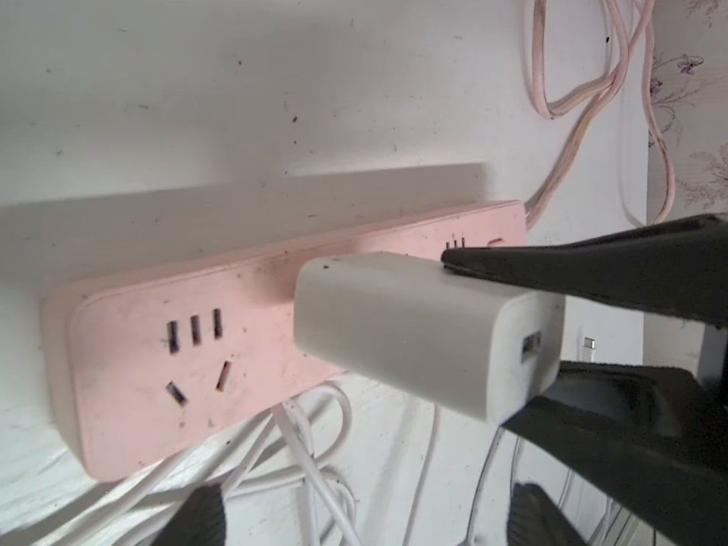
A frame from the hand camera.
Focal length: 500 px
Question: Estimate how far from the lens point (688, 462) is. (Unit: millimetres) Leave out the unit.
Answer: 103

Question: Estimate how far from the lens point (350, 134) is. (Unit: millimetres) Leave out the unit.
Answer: 207

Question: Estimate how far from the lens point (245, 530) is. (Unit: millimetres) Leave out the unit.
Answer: 191

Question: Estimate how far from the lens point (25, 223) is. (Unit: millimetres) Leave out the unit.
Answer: 128

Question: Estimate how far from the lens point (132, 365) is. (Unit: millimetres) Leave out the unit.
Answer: 126

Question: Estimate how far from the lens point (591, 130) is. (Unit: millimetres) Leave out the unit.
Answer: 415

